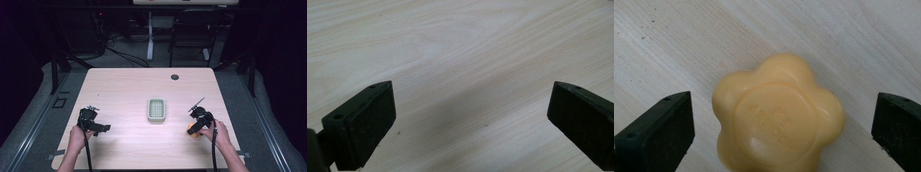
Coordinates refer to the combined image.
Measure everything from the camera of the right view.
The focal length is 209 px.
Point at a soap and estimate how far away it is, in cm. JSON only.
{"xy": [778, 118], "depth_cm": 9.4}
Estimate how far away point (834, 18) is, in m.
0.123
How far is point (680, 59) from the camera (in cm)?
13.0
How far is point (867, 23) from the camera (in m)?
0.123
